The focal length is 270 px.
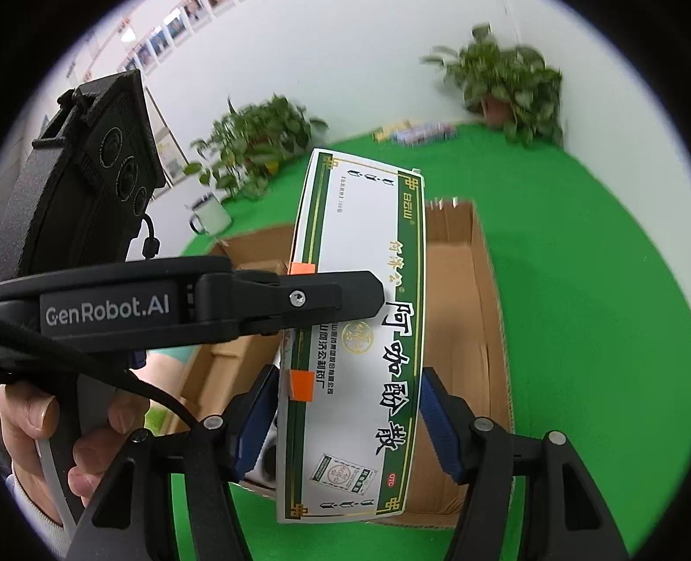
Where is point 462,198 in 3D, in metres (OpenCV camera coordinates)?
(0.229, -0.166, 0.479)

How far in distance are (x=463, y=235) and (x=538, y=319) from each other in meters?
0.17

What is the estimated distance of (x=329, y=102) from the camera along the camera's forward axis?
0.95 m

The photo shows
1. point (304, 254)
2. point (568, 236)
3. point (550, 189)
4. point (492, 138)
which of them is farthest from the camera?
point (492, 138)

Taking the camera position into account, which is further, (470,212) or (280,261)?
(280,261)

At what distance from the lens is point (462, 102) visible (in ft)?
2.73

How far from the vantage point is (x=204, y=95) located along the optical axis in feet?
3.13

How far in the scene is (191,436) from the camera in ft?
0.21

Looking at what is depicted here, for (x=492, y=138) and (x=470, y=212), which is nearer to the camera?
(x=470, y=212)

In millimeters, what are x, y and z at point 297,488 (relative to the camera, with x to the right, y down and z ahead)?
(-20, 86, 86)

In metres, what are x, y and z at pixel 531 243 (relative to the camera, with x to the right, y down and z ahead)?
(0.287, -0.062, 0.340)

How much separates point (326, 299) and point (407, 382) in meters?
0.05

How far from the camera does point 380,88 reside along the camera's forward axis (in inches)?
34.36

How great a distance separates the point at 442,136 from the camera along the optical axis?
758mm

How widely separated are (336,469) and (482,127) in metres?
1.08

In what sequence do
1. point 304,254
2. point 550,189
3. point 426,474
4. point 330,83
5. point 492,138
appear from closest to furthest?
point 304,254
point 426,474
point 550,189
point 492,138
point 330,83

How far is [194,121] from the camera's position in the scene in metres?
1.06

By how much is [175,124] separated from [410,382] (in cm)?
164.5

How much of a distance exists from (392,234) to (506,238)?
1.087ft

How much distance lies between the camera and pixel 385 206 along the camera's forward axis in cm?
13.5

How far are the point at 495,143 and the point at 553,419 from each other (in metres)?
0.78

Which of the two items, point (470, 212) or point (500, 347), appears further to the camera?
point (470, 212)

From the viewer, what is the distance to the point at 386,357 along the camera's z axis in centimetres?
11.3
